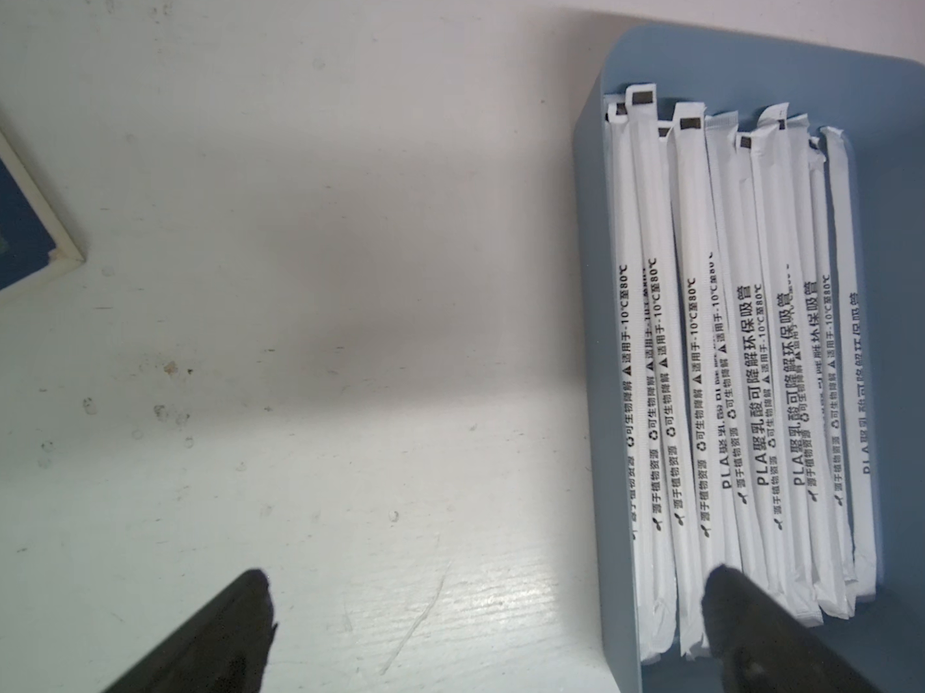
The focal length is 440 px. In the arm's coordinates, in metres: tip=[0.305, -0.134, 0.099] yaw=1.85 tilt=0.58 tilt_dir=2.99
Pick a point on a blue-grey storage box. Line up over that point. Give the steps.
Blue-grey storage box: pixel (916, 638)
Where the gripper would land: (443, 485)
Offset right in the picture: about 0.233 m
Offset up in the picture: about -0.082 m
Picture right, in the arm's axes = (cos(yaw), sin(yaw)) = (cos(1.85), sin(1.85)) = (-0.276, 0.961)
Picture up, in the arm's axes = (-sin(yaw), cos(yaw)) = (-0.961, -0.276)
Move = offset right * picture right + offset up * picture up = 0.233 * (-0.276, 0.961) + (-0.082) * (-0.961, -0.276) = (0.014, 0.247) m
New position = tip + move = (0.305, -0.134) + (0.014, 0.247) = (0.319, 0.113) m
Distance to move = sqrt(0.014^2 + 0.247^2) = 0.247 m
Lined up already (within 0.02 m)? 0.247 >= 0.02, so no
